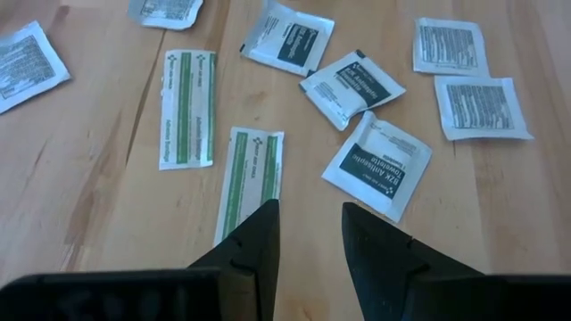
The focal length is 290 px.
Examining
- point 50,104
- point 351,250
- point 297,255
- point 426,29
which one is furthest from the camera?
point 426,29

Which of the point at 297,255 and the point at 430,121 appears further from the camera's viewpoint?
the point at 430,121

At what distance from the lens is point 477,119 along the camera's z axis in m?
0.19

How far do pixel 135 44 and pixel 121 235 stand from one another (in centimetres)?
13.8

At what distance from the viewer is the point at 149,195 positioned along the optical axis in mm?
173

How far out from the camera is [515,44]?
8.59 inches

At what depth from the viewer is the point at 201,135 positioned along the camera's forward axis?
187 millimetres

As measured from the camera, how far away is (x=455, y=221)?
0.564 ft

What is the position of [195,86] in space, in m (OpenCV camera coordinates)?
(-0.063, -0.052, 0.198)

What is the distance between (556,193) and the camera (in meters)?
0.18

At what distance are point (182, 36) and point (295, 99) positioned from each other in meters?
0.10

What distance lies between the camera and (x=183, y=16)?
0.716 feet

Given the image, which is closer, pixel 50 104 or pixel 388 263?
pixel 388 263

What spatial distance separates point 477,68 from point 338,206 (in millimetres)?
149

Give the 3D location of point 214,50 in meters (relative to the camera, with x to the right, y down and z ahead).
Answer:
(-0.054, -0.082, 0.211)

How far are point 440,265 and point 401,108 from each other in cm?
15.5

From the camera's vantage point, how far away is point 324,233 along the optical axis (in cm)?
16.8

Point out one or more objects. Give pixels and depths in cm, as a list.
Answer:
- white packet [379,164]: 18.1 cm
- green strip [252,175]: 17.9 cm
